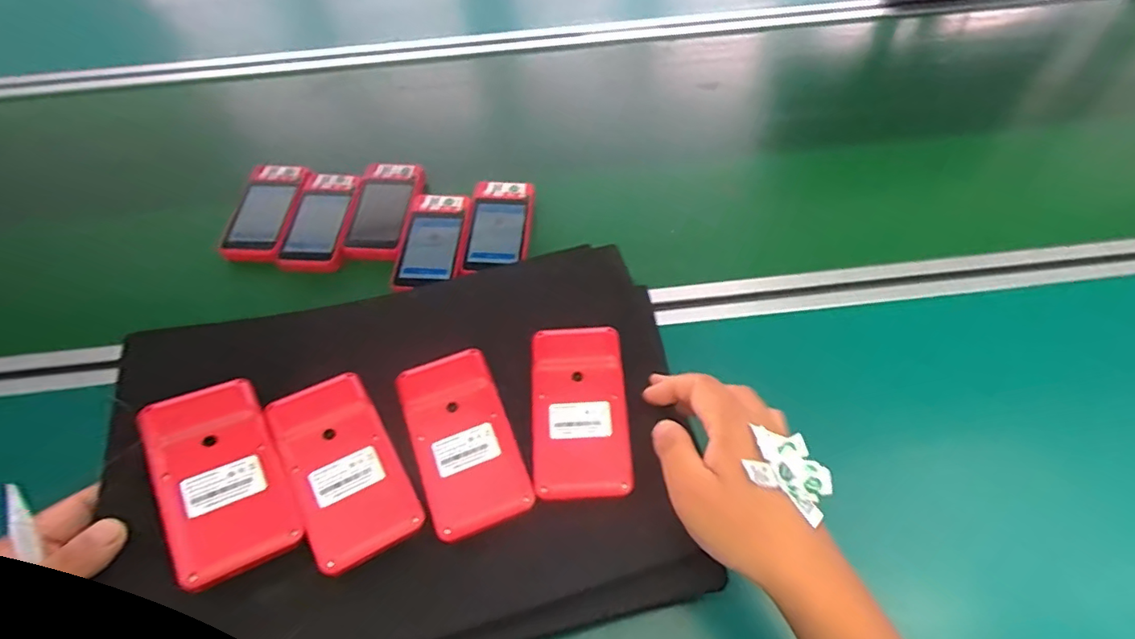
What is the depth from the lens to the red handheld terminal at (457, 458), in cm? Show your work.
Edge pixels: (433, 361), (491, 527)
Real span parallel to the image plane ≈ 11.5 cm
Span in pixels = √((491 − 433)² + (527 − 361)²) = 176 px
Focal length ≈ 560 px
Distance from the camera = focal length × real span ÷ span in pixels = 560 × 11.5 ÷ 176 = 36.6 cm
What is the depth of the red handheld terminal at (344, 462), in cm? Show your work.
Edge pixels: (310, 387), (376, 554)
Real span parallel to the image plane ≈ 11.3 cm
Span in pixels = √((376 − 310)² + (554 − 387)²) = 180 px
Distance from the camera = focal length × real span ÷ span in pixels = 560 × 11.3 ÷ 180 = 35.2 cm
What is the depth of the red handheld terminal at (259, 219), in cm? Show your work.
Edge pixels: (285, 165), (242, 262)
Real span parallel to the image plane ≈ 11.3 cm
Span in pixels = √((285 − 242)² + (262 − 165)²) = 106 px
Distance from the camera = focal length × real span ÷ span in pixels = 560 × 11.3 ÷ 106 = 59.7 cm
